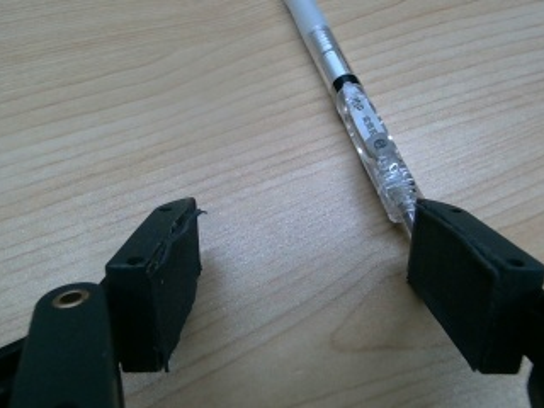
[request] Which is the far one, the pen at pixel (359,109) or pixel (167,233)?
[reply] The pen at pixel (359,109) is further.
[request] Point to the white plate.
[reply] This image doesn't seem to have a white plate in it.
